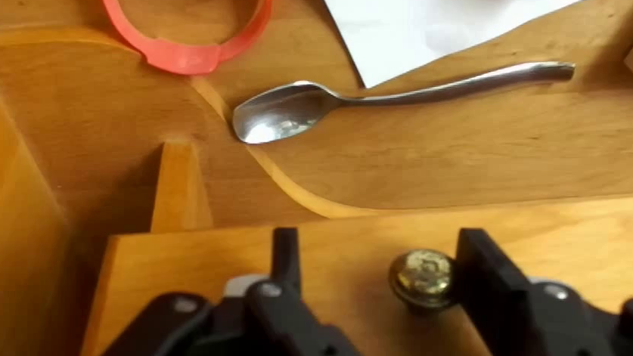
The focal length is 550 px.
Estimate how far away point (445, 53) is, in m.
0.325
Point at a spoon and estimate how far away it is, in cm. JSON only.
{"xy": [283, 113], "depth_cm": 34.5}
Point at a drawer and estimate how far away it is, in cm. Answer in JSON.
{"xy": [587, 253], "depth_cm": 17.7}
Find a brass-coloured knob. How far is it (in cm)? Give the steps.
Position in the image: (421, 276)
Edges: (389, 281), (452, 278)
Apparent size = √((452 - 389)² + (281 - 278)²) = 63 px
Real size ≈ 1.8 cm
Distance = focal length × real size / apparent size = 550 × 1.8 / 63 = 15.7 cm
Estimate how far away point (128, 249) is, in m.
0.191
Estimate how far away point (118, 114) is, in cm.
33.7
